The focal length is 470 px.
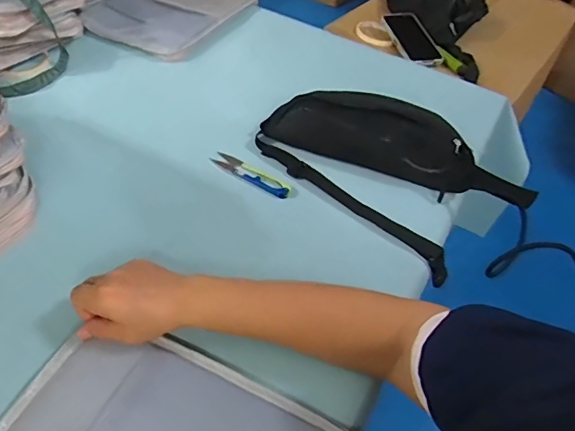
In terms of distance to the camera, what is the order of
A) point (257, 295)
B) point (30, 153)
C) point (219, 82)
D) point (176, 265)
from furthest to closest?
1. point (219, 82)
2. point (30, 153)
3. point (176, 265)
4. point (257, 295)

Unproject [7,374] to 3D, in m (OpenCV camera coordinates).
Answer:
(-0.249, 0.141, 0.408)

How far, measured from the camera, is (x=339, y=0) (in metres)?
2.428

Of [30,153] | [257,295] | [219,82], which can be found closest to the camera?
[257,295]

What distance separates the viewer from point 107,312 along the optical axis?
392 mm

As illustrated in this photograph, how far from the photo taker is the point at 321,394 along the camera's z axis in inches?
16.40

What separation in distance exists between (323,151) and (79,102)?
37.0 centimetres

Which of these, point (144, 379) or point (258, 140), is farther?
point (258, 140)

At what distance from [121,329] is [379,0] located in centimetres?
89.8

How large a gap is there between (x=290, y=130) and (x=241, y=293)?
31.1 centimetres

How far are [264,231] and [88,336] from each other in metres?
0.229

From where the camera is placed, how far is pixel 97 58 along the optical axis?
74.6 centimetres

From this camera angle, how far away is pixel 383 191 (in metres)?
0.613

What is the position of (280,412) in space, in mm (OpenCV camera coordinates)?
(-6, 168, 398)

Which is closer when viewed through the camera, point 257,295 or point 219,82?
point 257,295

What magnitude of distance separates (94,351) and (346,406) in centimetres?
22.8

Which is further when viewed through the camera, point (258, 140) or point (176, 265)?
point (258, 140)

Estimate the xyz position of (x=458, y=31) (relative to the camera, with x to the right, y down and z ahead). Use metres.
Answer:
(0.355, -0.383, 0.978)

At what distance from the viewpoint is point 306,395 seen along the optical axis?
0.418m

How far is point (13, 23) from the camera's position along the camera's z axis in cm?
65.8

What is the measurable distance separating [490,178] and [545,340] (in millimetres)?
303

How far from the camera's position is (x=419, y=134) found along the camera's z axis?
58.5 centimetres

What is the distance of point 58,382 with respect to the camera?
39.3cm
